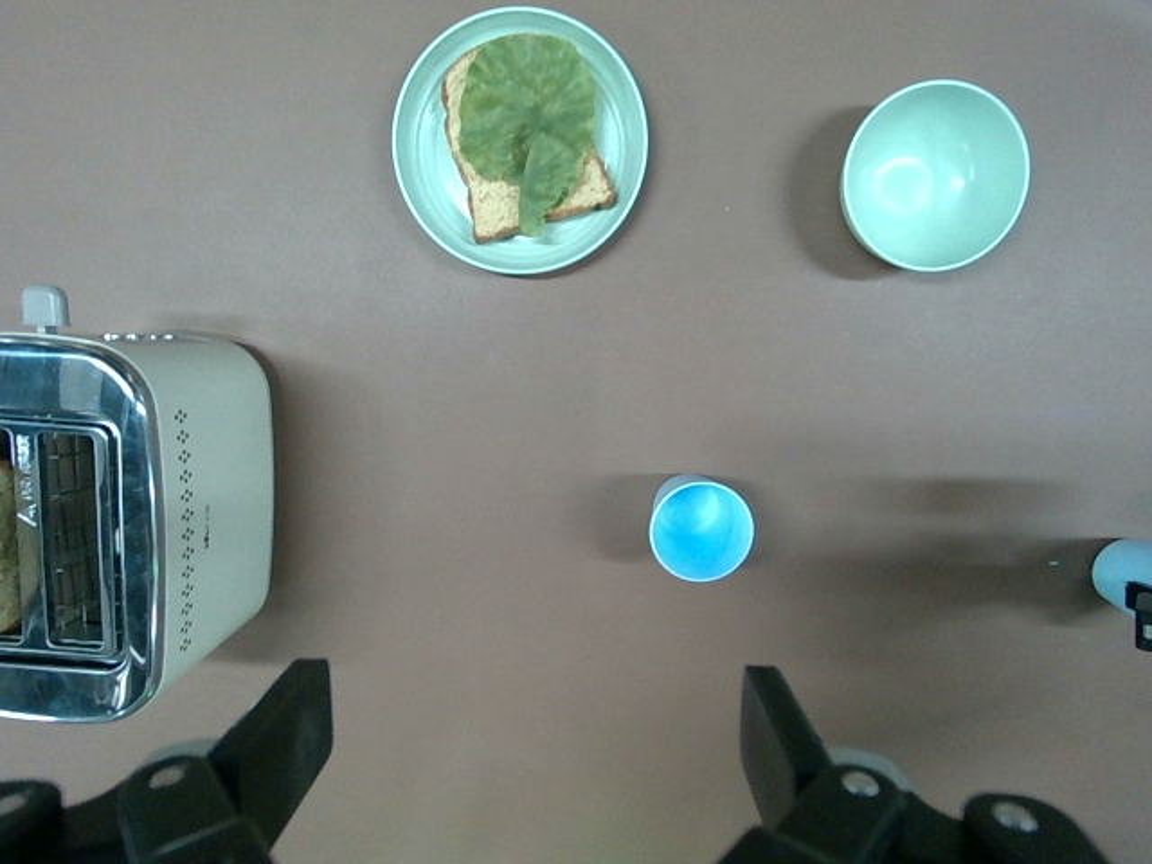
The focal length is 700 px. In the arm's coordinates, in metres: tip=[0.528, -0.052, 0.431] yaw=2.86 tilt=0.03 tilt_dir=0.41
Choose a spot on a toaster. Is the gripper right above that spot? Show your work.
Toaster: at (134, 432)
Going straight down, the gripper lands at: (582, 457)
Error right in the picture: about -0.271 m
Error up in the picture: about 0.044 m
Picture right, in the arm's axes = (cos(yaw), sin(yaw)) = (cos(2.86), sin(2.86)) = (-0.961, 0.278)
Picture up, in the arm's axes = (-sin(yaw), cos(yaw)) = (-0.278, -0.961)
Move = error right * picture right + error up * picture up = -0.271 * (-0.961, 0.278) + 0.044 * (-0.278, -0.961) = (0.248, -0.118) m
New position = tip + move = (0.528, -0.052) + (0.248, -0.118) = (0.776, -0.170) m
Distance to move = sqrt(0.248^2 + (-0.118)^2) = 0.275 m
Lined up (within 0.02 m)? 0.275 >= 0.02, so no
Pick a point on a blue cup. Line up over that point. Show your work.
Blue cup: at (702, 530)
Going straight down, the gripper lands at: (582, 457)
Error right in the picture: about 0.100 m
Error up in the picture: about -0.062 m
Picture right, in the arm's axes = (cos(yaw), sin(yaw)) = (cos(2.86), sin(2.86)) = (-0.961, 0.278)
Picture up, in the arm's axes = (-sin(yaw), cos(yaw)) = (-0.278, -0.961)
Move = error right * picture right + error up * picture up = 0.100 * (-0.961, 0.278) + (-0.062) * (-0.278, -0.961) = (-0.079, 0.087) m
New position = tip + move = (0.528, -0.052) + (-0.079, 0.087) = (0.449, 0.035) m
Distance to move = sqrt((-0.079)^2 + 0.087^2) = 0.118 m
Lined up already (within 0.02 m)? 0.118 >= 0.02, so no
